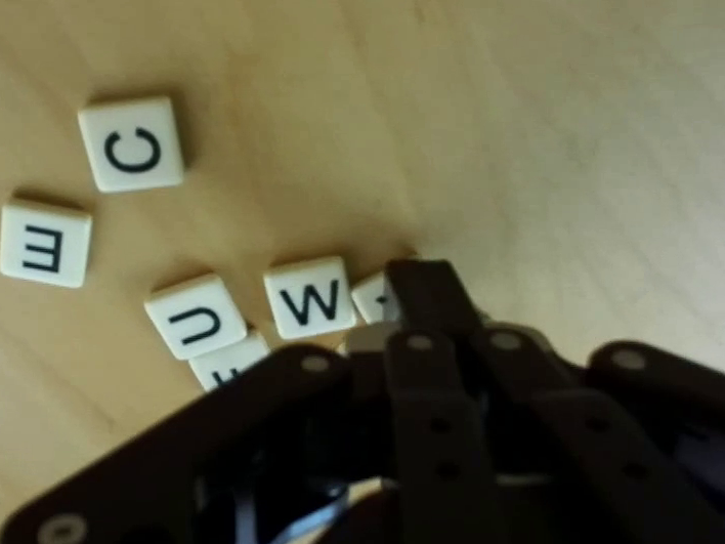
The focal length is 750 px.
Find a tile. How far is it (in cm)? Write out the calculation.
Position in the image: (131, 134)
Edges: (86, 151), (178, 139)
Apparent size = √((178 − 86)² + (151 − 139)²) = 93 px
Physical size ≈ 1.9 cm
Distance from the camera = focal length × physical size ÷ apparent size = 750 × 1.9 ÷ 93 = 15.3 cm
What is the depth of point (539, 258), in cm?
17.2
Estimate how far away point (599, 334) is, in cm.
18.3
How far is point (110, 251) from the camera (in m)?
0.169
